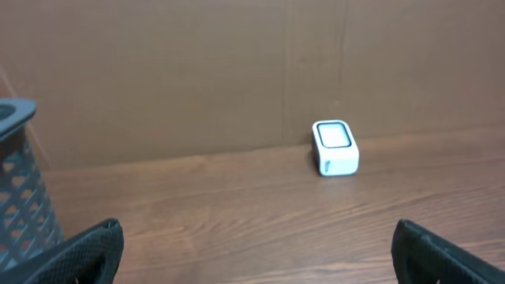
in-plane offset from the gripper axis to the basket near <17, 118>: 10 inches left, then 1 inch down
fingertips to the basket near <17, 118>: 13 inches
